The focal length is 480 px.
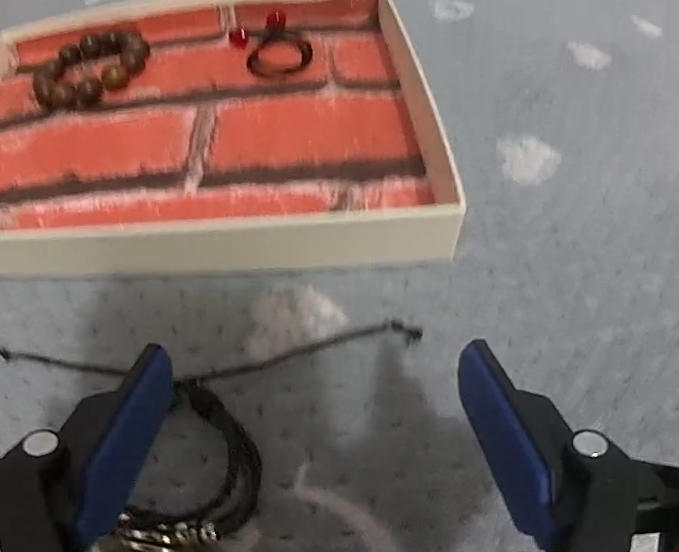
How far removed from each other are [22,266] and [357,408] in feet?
0.542

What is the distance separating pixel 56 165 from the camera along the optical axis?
24.7 cm

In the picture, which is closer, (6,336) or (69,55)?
(6,336)

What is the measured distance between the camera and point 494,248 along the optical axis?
210 millimetres

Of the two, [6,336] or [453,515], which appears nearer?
[453,515]

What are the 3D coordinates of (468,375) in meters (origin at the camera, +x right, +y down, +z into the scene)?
(0.031, 0.024, 0.112)

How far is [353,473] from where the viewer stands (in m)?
0.154

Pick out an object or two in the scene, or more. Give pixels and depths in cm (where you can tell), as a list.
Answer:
- shallow tray [171, 245]: 18.5 cm
- black cord bracelet [226, 456]
- brown bead bracelet [90, 68]

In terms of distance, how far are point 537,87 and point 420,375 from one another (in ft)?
0.722

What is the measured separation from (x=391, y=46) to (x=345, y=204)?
5.71 inches

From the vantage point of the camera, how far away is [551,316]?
0.188 m

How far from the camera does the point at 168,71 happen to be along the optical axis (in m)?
0.301

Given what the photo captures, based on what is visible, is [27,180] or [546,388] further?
[27,180]

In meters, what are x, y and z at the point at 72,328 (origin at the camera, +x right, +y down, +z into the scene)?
(-0.115, 0.026, 0.186)

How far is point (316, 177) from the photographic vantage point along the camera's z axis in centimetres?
23.8

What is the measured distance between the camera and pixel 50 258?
189 mm

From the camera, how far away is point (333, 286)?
0.200 m

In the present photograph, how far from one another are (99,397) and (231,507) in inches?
3.04
